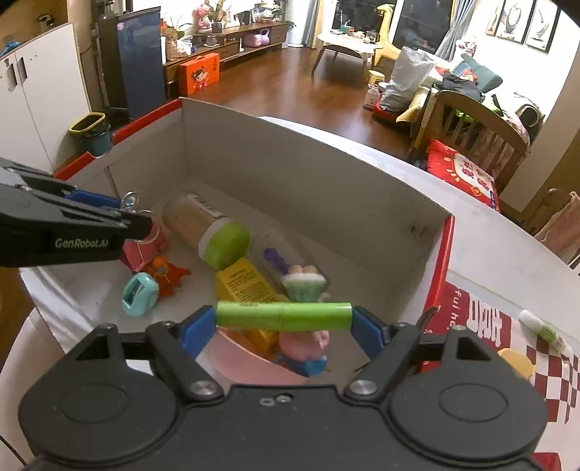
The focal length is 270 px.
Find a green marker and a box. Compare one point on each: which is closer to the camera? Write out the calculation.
Green marker: at (268, 316), depth ≈ 13.4 cm
Box: at (198, 72), depth ≈ 190.6 cm
Depths: 13.4 < 190.6
Closer to the camera: green marker
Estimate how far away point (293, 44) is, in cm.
336.3
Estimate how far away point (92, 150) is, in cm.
126.0
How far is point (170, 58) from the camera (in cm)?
169.2
